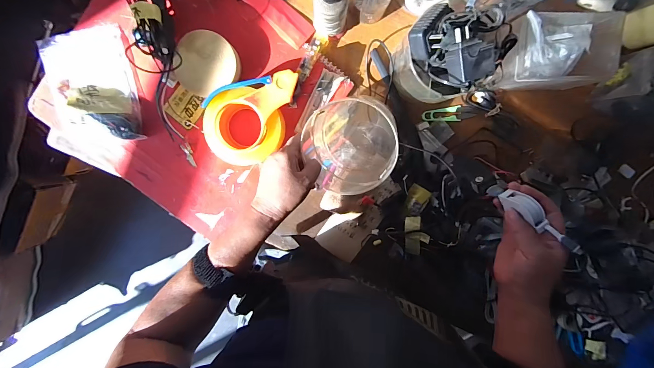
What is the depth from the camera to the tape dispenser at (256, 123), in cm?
47.1
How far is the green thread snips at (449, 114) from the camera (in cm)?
51.2
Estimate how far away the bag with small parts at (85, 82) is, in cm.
47.4
